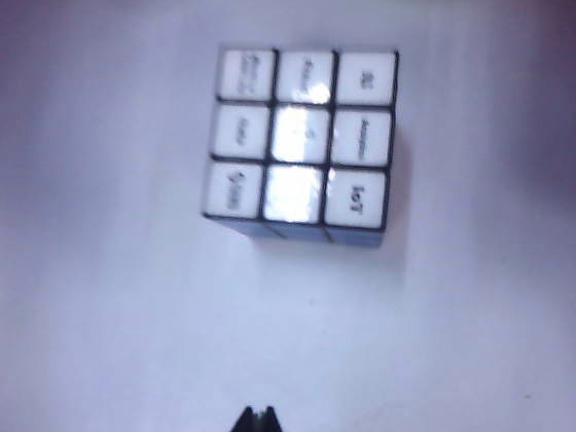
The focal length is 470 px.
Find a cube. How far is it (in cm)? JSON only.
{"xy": [303, 124], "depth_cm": 14.8}
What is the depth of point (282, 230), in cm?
16.6
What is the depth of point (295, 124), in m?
0.148
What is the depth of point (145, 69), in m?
0.221
